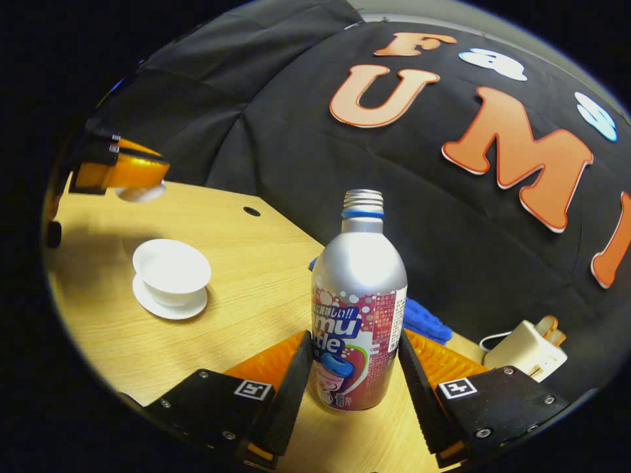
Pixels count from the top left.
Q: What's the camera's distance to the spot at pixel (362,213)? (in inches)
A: The spot at pixel (362,213) sits about 4.5 in away.
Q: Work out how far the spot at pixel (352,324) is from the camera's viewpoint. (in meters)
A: 0.099 m, roughly.
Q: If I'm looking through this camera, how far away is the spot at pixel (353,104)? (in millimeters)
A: Estimated at 464 mm.
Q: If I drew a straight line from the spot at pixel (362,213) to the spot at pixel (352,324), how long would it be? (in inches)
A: Approximately 2.7 in.
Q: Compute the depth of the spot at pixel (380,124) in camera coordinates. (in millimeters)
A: Approximately 429 mm.
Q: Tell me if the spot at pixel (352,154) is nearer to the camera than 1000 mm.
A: yes
